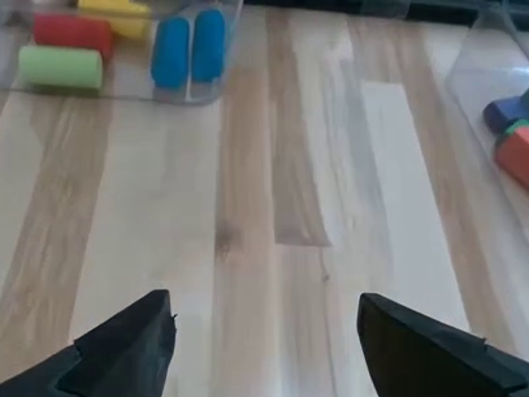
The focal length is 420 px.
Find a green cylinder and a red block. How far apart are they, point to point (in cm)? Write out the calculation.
Green cylinder: at (53, 65), depth ≈ 33.3 cm
Red block: at (61, 30), depth ≈ 34.7 cm
Offset in the image plane ≈ 3.5 cm
Depth offset = 34.7 - 33.3 = 1.4 cm
Straight-line distance = sqrt(offset in the image plane^2 + depth offset^2) = sqrt(3.5^2 + 1.4^2) = 3.8 cm
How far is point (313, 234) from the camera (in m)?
0.308
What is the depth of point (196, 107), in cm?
36.2
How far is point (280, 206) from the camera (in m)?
0.318
